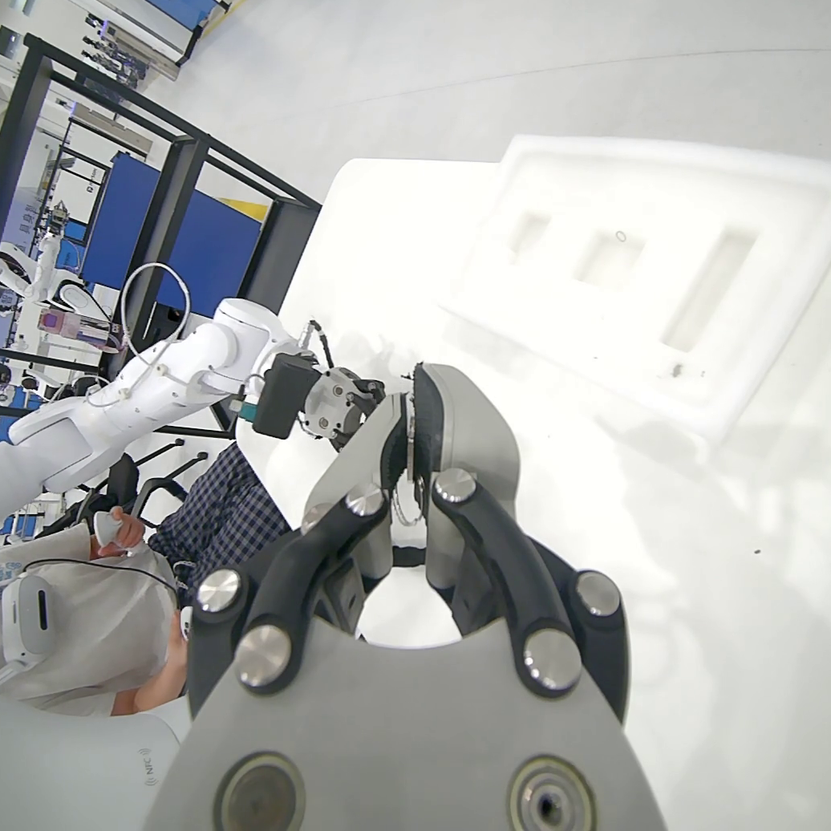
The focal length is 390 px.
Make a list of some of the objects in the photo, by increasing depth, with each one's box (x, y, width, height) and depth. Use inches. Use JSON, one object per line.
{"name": "black chair", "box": [38, 438, 171, 99], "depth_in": 76.3}
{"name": "blue panel", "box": [83, 154, 177, 162], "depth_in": 78.2}

